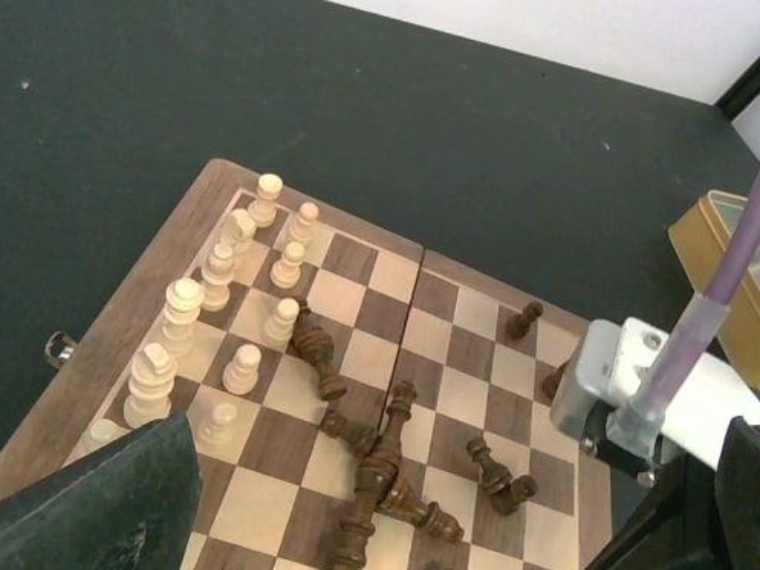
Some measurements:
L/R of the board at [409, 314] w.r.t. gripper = left
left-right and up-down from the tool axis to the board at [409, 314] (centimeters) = left 3.2; down 11.9
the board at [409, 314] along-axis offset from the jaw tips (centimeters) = 23.5
